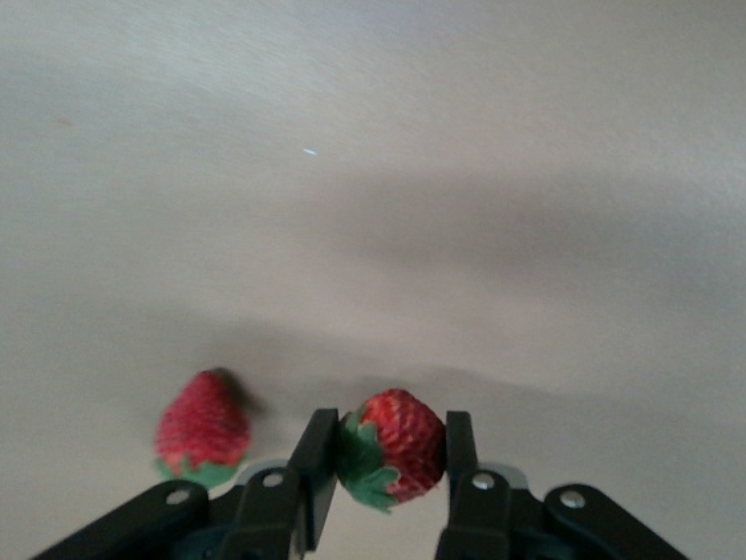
(1) I'd like to know the width of the strawberry at [390, 458]. Measure in centimeters. Roughly is fine. Say it as you would aloud.
Solution: three centimetres
(2) Find the depth of the strawberry at [390, 458]. Measure in centimeters. Roughly is fine. Say it as you would aloud.
Solution: fourteen centimetres
